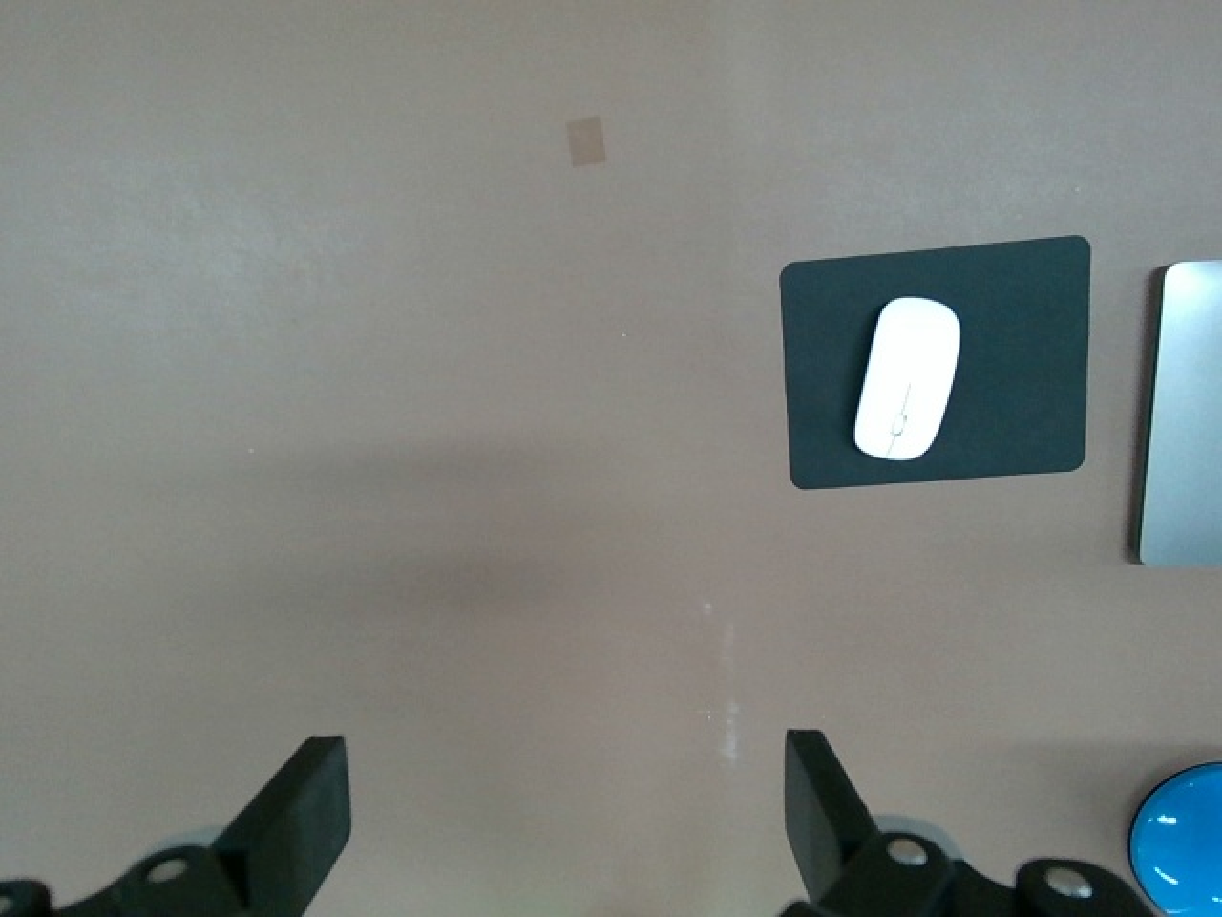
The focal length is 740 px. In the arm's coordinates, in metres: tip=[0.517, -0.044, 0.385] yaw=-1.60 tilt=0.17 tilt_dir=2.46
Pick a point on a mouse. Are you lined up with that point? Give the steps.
Mouse: pixel (913, 352)
Where the gripper would land: (656, 435)
Gap right in the picture ≈ 0.174 m
Gap up in the picture ≈ 0.059 m
Picture right, in the arm's axes = (cos(yaw), sin(yaw)) = (cos(-1.60), sin(-1.60)) = (-0.029, -1.000)
Picture up, in the arm's axes = (-sin(yaw), cos(yaw)) = (1.000, -0.029)
Move = gap right * picture right + gap up * picture up = 0.174 * (-0.029, -1.000) + 0.059 * (1.000, -0.029) = (0.054, -0.176) m
New position = tip + move = (0.517, -0.044) + (0.054, -0.176) = (0.571, -0.220) m
Length of the move = sqrt(0.054^2 + (-0.176)^2) = 0.184 m
Lined up (within 0.02 m)? 0.184 >= 0.02, so no
